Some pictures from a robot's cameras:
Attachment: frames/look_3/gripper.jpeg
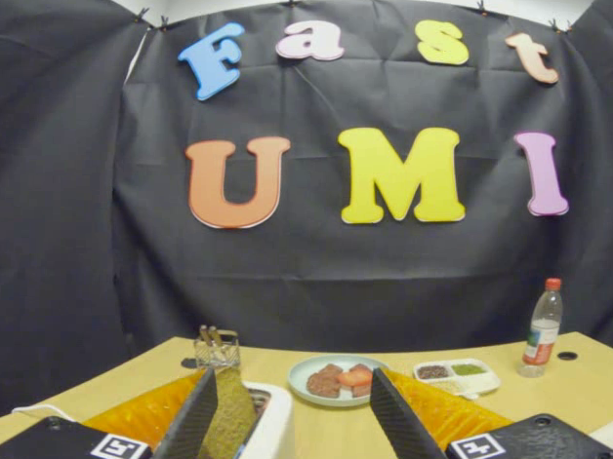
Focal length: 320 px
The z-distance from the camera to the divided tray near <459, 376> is 509 millimetres.
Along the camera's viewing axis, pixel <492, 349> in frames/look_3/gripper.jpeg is 635 millimetres out.
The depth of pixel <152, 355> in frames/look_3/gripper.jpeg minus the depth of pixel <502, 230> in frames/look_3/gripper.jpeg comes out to -160 millimetres.
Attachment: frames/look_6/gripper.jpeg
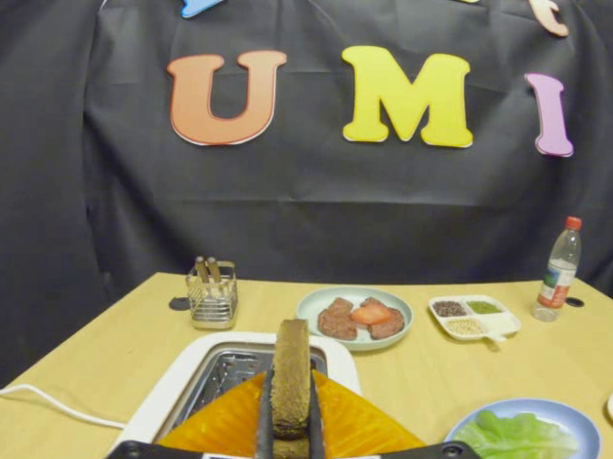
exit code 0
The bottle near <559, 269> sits 453 millimetres from the camera.
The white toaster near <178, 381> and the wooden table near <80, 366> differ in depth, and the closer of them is the white toaster.
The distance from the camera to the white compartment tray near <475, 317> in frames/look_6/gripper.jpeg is 507 millimetres.
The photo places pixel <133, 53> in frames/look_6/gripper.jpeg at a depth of 662 millimetres.
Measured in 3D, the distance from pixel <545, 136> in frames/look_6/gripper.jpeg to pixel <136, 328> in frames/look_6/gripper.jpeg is 1169 millimetres.
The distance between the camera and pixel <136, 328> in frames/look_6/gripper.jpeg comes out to 464 millimetres.
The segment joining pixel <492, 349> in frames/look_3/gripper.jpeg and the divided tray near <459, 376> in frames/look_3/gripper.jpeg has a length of 204 millimetres.
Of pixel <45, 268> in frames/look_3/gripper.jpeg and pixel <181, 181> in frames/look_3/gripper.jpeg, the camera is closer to pixel <45, 268> in frames/look_3/gripper.jpeg.
